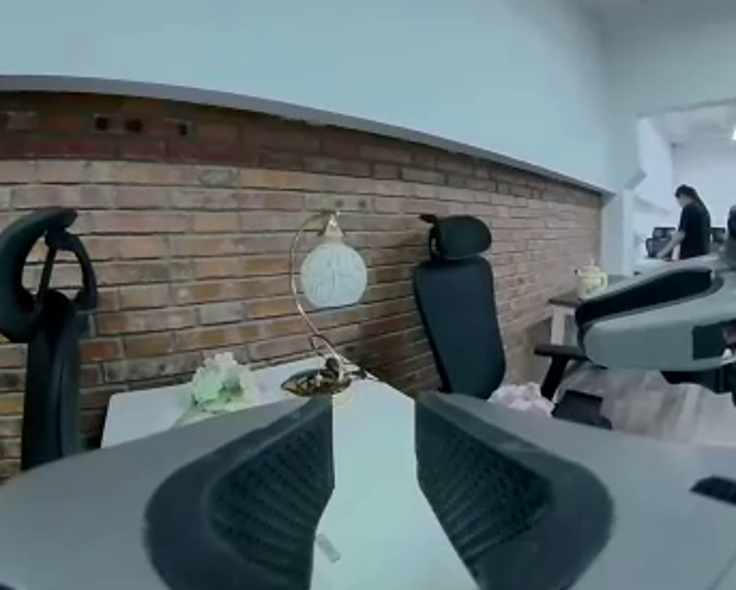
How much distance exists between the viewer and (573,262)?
205.0 centimetres

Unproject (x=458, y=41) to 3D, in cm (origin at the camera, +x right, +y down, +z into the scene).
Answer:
(33.1, -90.7, 92.6)

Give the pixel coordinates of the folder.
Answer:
[395,582]

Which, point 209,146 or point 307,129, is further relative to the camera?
point 307,129

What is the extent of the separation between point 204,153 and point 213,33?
28.2cm

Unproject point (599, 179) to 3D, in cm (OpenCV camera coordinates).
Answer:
(165.1, -77.2, 189.4)

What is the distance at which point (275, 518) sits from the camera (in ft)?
0.28

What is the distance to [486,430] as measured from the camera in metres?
0.08

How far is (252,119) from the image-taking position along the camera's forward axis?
73.2 centimetres

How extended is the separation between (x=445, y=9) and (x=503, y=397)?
1404 mm

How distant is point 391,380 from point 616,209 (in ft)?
8.06

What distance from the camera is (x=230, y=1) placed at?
51.4 cm

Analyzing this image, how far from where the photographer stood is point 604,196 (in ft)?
7.45

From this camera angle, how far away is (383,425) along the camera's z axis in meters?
0.60

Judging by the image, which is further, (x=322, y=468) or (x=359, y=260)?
(x=359, y=260)

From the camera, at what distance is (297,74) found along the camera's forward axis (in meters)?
0.65

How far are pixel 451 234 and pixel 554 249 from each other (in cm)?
123.0

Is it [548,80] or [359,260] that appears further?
[548,80]
